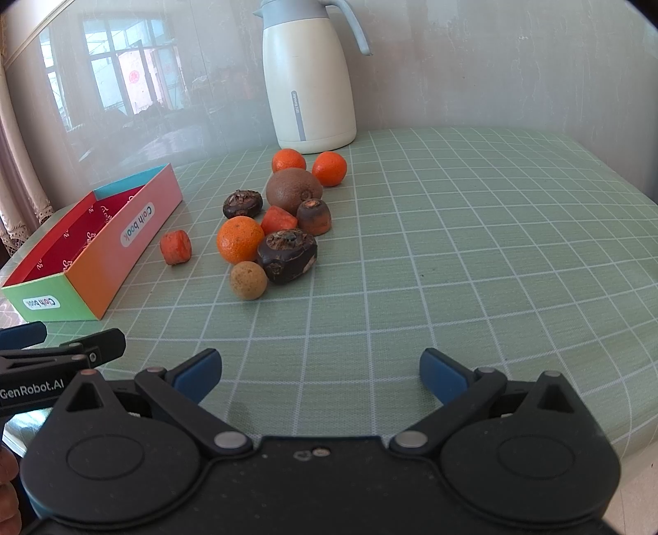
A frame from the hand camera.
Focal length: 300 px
So how far is the carrot chunk located at 176,247 from the green checked tablecloth located at 473,247?
(A) 880 millimetres
(B) 472 millimetres
(C) 253 millimetres
(D) 136 millimetres
C

Work out how far the carrot chunk located at 176,247 is from the camera's viewpoint.
(A) 252 millimetres
(B) 150 millimetres
A

What's the camera depth reading for the white thermos jug located at 309,82?
(A) 599 millimetres
(B) 361 millimetres
(C) 996 millimetres
(D) 1655 millimetres
B

What is the distance between the camera and the small tan longan located at 248,281?
(A) 375 millimetres
(B) 701 millimetres
(C) 200 millimetres
(D) 107 millimetres
C

Between the spot at pixel 368,408 and the green checked tablecloth located at 473,247, what's closest to the camera?
(A) the green checked tablecloth located at 473,247
(B) the spot at pixel 368,408
B

